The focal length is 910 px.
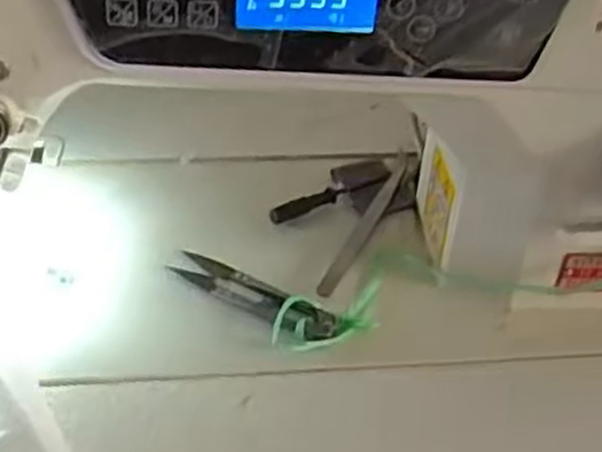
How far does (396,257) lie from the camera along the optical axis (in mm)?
502

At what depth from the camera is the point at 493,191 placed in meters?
0.44

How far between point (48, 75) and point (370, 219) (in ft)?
0.70

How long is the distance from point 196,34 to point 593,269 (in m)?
0.24

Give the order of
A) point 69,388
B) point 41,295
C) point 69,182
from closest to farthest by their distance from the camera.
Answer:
point 69,388 < point 41,295 < point 69,182

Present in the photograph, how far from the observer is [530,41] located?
0.38m

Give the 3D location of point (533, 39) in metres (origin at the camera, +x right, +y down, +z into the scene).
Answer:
(0.096, -0.077, 0.378)

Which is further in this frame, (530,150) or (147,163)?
(147,163)

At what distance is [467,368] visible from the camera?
0.45 m

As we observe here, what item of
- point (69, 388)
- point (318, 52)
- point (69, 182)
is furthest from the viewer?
point (69, 182)

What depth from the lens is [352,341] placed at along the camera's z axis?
1.491ft

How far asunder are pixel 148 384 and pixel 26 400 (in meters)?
0.06

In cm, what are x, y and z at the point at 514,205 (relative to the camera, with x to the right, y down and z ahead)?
(10.4, -1.0, 44.6)

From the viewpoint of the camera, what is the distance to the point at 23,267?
18.73 inches

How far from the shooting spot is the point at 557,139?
413 mm

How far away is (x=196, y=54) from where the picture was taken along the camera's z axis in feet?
1.20

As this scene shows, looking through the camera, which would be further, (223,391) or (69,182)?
(69,182)

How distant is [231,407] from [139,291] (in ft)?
0.29

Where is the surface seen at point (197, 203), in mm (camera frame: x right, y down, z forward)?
(-60, -13, 527)

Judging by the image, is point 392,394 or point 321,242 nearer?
point 392,394

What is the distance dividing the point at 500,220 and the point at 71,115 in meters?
0.28

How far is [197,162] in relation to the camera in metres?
0.56

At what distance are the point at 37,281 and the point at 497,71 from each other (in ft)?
0.83
